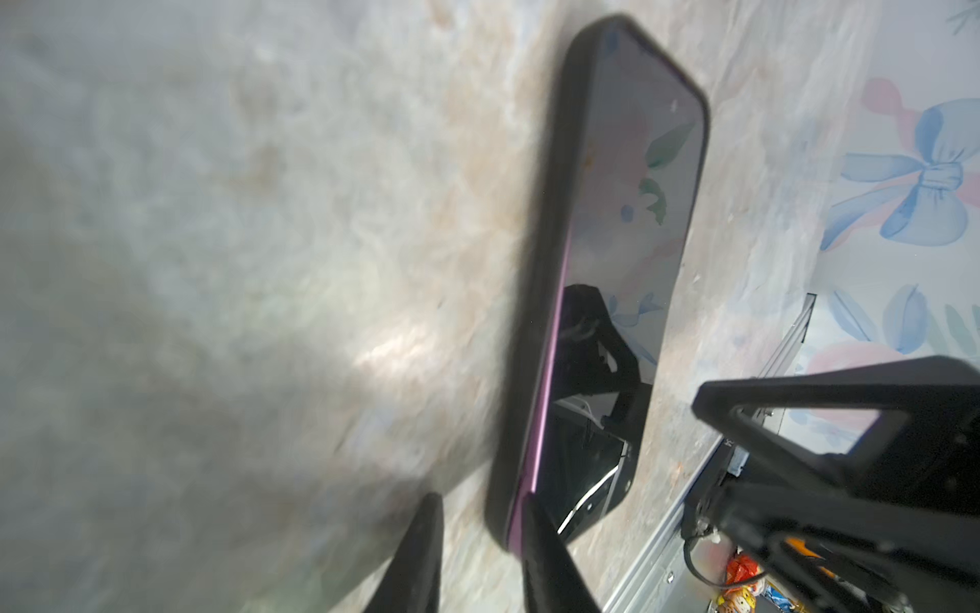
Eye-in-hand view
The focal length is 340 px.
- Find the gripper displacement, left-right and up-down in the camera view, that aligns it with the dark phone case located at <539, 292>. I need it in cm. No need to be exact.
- In the wrist camera view, aligning the jaws with the dark phone case located at <539, 292> takes a move of 2cm to the right and 5cm up.
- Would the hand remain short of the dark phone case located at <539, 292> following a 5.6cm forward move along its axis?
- No
